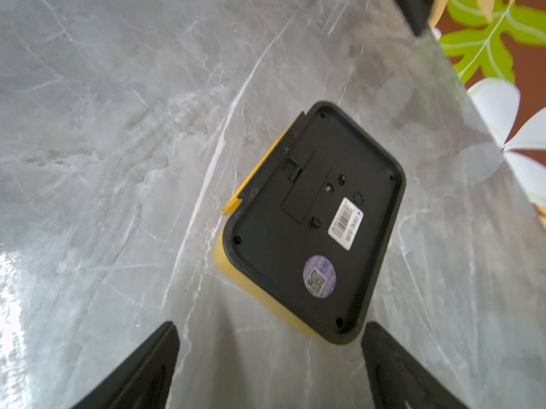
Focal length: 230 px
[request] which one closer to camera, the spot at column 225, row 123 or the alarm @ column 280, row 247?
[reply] Should be the alarm @ column 280, row 247.
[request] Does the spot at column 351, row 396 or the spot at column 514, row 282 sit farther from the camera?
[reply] The spot at column 514, row 282, I'd say.
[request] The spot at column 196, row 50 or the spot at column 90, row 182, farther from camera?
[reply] The spot at column 196, row 50 lies farther out.
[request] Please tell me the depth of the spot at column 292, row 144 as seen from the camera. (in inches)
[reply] I'd estimate 6.5 in.
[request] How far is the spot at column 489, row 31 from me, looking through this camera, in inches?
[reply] Maybe 15.1 in.
